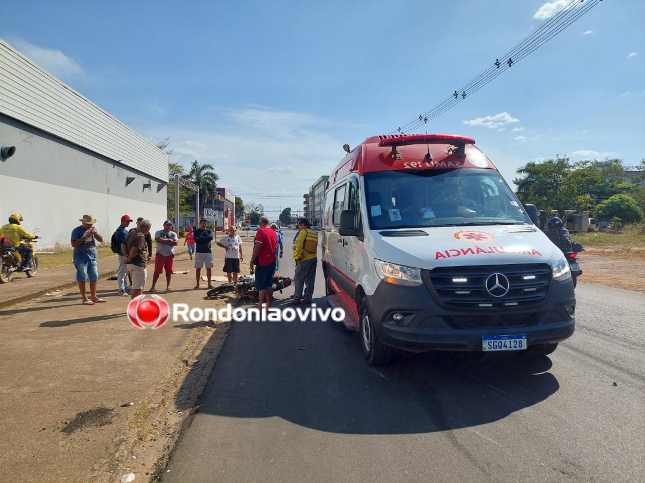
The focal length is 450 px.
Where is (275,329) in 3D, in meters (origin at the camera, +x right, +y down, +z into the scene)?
(-0.75, 1.41, 7.28)

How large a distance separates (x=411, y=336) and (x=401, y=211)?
1.72 meters

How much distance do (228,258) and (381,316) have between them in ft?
23.6

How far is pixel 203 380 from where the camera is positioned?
16.3ft

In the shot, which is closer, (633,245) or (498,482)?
(498,482)

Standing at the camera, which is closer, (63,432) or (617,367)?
(63,432)

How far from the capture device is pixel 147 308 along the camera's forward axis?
8.95 metres

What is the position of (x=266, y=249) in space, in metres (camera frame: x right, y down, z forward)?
(-0.99, 0.14, 8.07)

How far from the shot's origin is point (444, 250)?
446cm

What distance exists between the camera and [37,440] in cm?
351

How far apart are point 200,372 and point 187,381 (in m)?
0.28

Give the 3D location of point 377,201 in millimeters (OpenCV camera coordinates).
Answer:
(678, -500, 5641)

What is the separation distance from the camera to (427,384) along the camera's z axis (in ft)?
15.4

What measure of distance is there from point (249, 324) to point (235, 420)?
3828mm

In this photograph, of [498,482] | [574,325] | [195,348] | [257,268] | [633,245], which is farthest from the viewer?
[633,245]

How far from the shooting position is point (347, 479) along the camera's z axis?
3.01 metres

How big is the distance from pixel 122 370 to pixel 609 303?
9.03 m

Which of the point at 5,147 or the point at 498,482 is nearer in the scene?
the point at 498,482

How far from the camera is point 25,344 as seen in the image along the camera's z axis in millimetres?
6148

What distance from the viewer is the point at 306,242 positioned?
895 centimetres

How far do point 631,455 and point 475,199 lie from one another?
10.4 feet

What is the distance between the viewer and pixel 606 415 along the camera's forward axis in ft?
12.7

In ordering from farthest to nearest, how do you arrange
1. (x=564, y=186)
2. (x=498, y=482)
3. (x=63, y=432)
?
1. (x=564, y=186)
2. (x=63, y=432)
3. (x=498, y=482)
